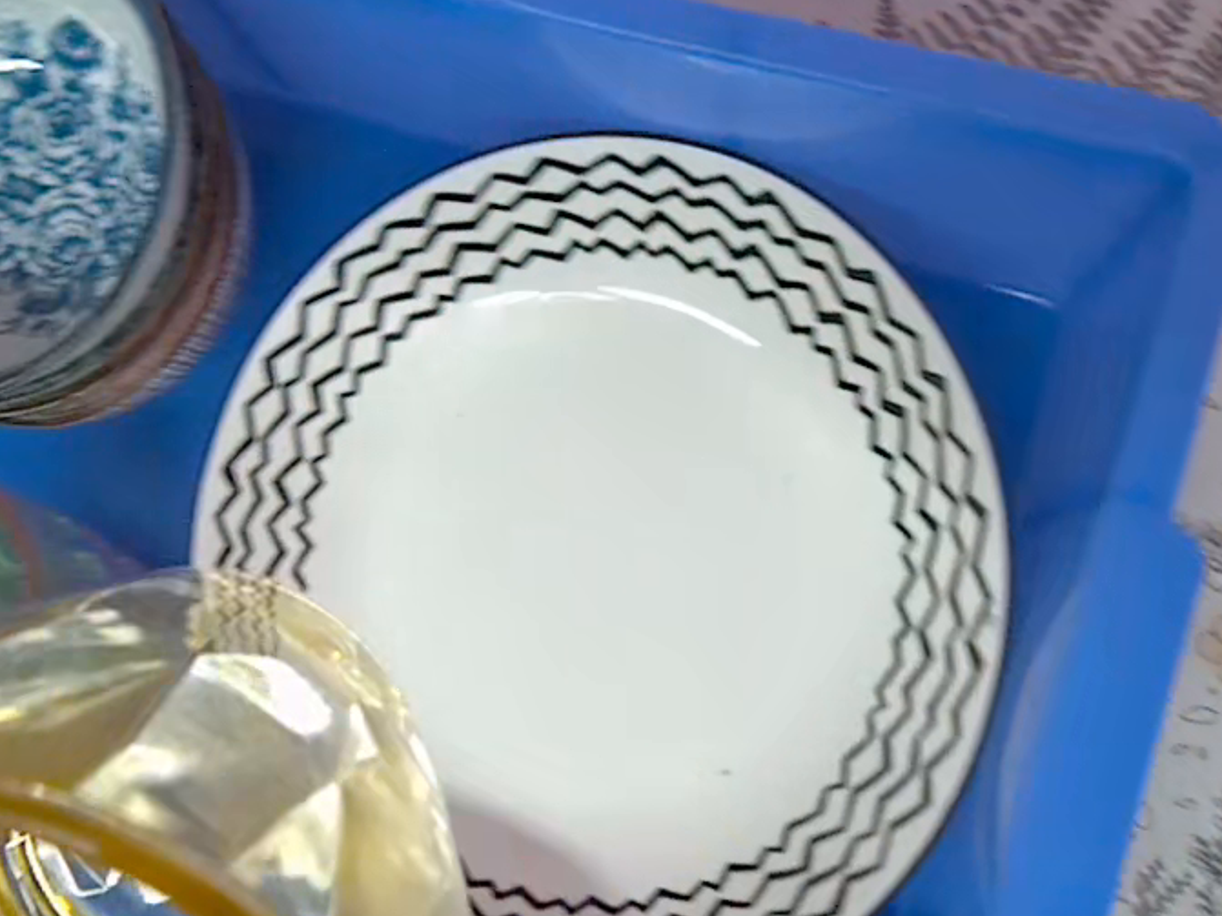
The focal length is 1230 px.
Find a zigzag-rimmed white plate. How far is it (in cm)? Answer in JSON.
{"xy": [600, 430], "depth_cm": 34.1}
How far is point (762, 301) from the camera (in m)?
0.322
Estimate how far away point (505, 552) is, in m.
0.343
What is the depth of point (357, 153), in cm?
37.8
